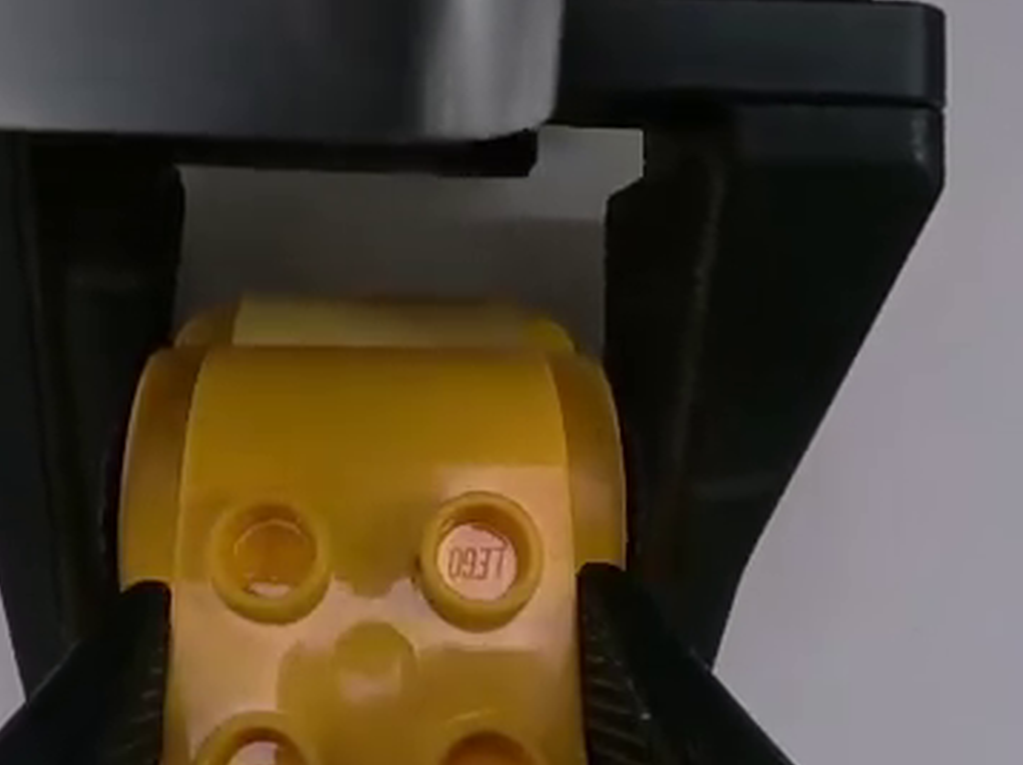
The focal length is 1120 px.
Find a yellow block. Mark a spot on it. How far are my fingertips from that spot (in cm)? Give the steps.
Where the fingertips would meet: pixel (376, 637), depth ≈ 9.5 cm
Yellow block: pixel (367, 520), depth ≈ 8.8 cm
Forward = object depth - fingertip depth = 8.8 - 9.5 = -0.7 cm
Right of the fingertips ≈ -0.1 cm
Down from the fingertips ≈ -1.2 cm
Straight-line distance = sqrt(forward^2 + right^2 + down^2) = sqrt((-0.7)^2 + (-0.1)^2 + (-1.2)^2) = 1.4 cm
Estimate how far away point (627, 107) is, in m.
0.094
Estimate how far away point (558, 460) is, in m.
0.090
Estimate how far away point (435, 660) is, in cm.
7.5
